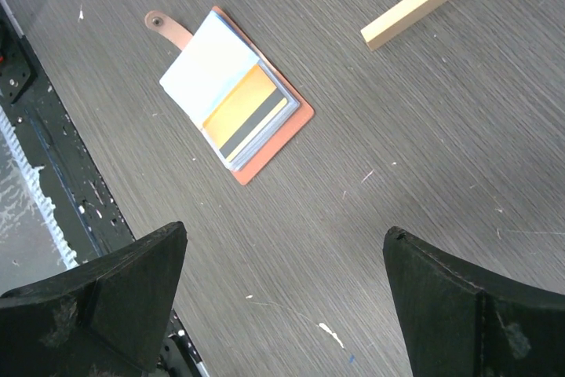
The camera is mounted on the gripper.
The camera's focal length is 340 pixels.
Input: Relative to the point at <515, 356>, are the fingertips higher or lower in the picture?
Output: Higher
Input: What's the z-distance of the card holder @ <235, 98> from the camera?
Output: About 33.3 centimeters
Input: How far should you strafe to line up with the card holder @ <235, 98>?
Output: Left 4.9 centimeters
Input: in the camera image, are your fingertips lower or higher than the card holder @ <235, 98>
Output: Lower
